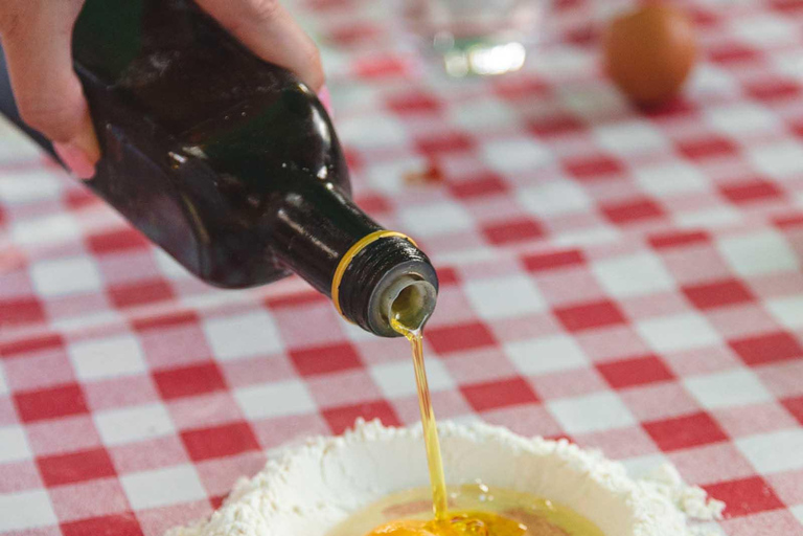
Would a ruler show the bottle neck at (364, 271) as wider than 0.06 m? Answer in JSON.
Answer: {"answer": false}
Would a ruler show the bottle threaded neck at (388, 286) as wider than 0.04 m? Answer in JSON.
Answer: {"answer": false}
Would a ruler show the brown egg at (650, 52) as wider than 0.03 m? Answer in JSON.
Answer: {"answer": true}
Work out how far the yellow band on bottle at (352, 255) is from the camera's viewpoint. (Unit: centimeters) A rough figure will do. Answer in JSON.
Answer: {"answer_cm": 49}
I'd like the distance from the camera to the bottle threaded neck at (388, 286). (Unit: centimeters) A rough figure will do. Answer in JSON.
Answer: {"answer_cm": 49}
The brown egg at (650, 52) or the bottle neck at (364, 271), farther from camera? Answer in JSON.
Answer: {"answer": "brown egg"}
